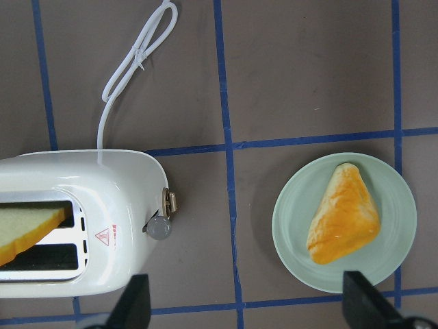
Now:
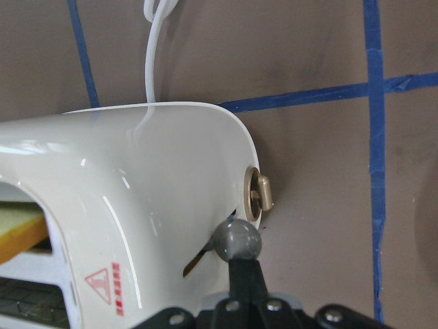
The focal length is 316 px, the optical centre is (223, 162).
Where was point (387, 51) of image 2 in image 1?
[233, 129]
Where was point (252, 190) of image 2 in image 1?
[166, 200]
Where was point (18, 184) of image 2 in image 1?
[60, 189]
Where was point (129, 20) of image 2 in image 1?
[87, 98]
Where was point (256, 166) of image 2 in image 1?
[167, 187]
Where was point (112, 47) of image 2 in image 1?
[73, 112]
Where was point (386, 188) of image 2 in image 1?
[235, 198]
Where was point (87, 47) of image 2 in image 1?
[53, 110]
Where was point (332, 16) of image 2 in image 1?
[207, 110]
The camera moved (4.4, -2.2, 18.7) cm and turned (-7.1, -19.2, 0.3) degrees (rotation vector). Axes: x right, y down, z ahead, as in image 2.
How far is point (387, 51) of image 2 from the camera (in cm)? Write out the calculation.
In image 1: (233, 129)
Lens distortion: small
Corrected for the turn = (233, 129) rotated by (7.1, 19.2, -0.3) degrees = (346, 84)
Shift in x = 346 − 387 = -41 px
Pixels from centre = 346 − 223 = 123 px
Depth = (focal length × move right − pixels from centre × move ahead) / shift = (316 × 4.4 − 123 × 18.7) / (-41) = (1390.4 − 2300.1) / (-41) = -909.7 / (-41) = 22.2 cm
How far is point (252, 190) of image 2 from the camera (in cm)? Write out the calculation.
In image 1: (166, 200)
Lens distortion: small
Corrected for the turn = (166, 200) rotated by (7.1, 19.2, -0.3) degrees = (273, 160)
Shift in y = 160 − 190 = -30 px
Pixels from centre = 160 − 162 = -2 px
Depth = (focal length × move down − pixels from centre × move ahead) / shift = (316 × (-2.2) − (-2) × 18.7) / (-30) = (-695.2 − (-37.4)) / (-30) = -657.8 / (-30) = 21.9 cm
